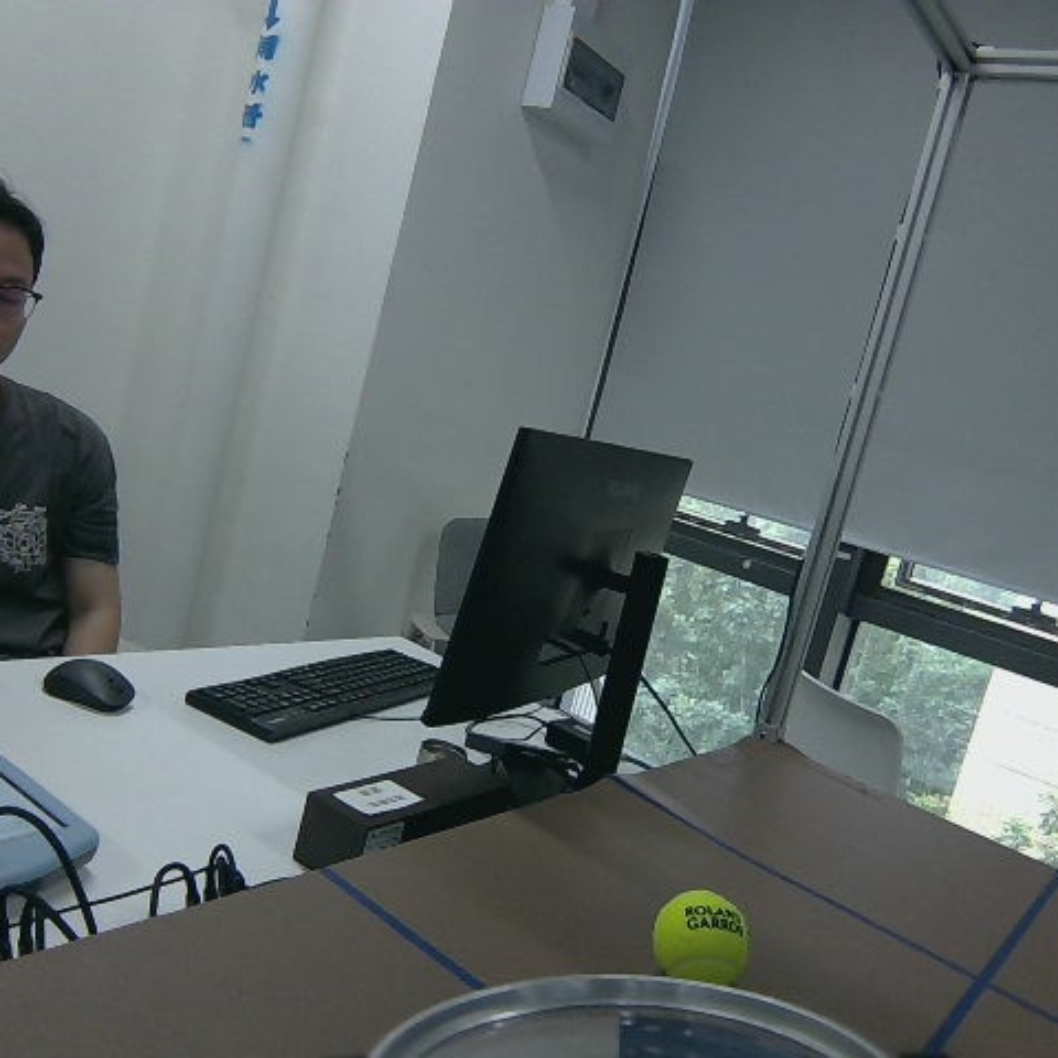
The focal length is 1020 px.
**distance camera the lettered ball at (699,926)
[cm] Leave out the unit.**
71.4

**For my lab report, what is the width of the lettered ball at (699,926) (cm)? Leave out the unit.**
6.6

